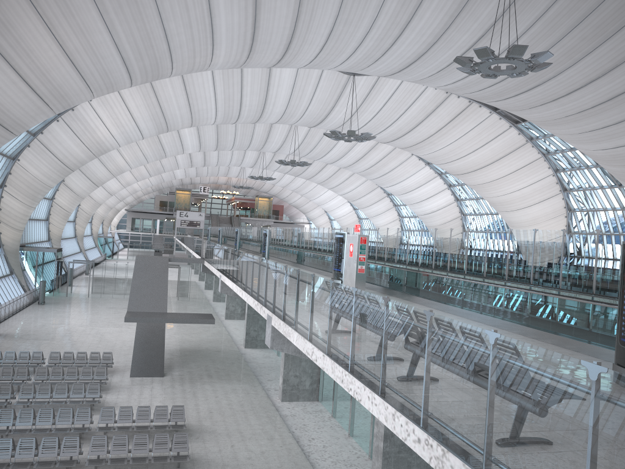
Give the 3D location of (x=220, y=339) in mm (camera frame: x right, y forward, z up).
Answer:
(-5650, 33073, -6396)

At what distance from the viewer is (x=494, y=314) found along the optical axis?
463 inches

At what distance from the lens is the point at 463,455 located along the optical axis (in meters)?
4.20

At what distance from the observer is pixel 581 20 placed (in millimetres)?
26819

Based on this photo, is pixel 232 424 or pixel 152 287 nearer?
pixel 232 424

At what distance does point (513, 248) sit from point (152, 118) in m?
34.8

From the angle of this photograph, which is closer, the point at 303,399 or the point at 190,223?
the point at 303,399

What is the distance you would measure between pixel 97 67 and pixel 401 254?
16.3 meters

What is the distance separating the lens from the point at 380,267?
18.0 metres

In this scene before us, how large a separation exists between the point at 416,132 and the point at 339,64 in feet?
60.8

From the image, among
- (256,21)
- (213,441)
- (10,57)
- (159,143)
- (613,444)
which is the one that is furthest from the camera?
(159,143)

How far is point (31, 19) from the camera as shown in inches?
833

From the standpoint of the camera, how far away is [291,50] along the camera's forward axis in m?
28.7

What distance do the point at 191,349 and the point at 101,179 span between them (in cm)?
3719

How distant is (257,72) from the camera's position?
4038cm

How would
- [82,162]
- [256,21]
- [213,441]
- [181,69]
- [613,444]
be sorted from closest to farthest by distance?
[613,444], [213,441], [256,21], [181,69], [82,162]

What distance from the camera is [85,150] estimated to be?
42057 mm

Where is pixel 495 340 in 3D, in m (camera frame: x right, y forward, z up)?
(1.32, 3.90, -0.76)

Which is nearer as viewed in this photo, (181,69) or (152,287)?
(152,287)

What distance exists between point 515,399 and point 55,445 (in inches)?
567

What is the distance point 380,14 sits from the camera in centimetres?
2622

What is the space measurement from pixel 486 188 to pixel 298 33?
108ft

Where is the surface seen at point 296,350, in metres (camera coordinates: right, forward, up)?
(-0.35, 11.62, -2.48)
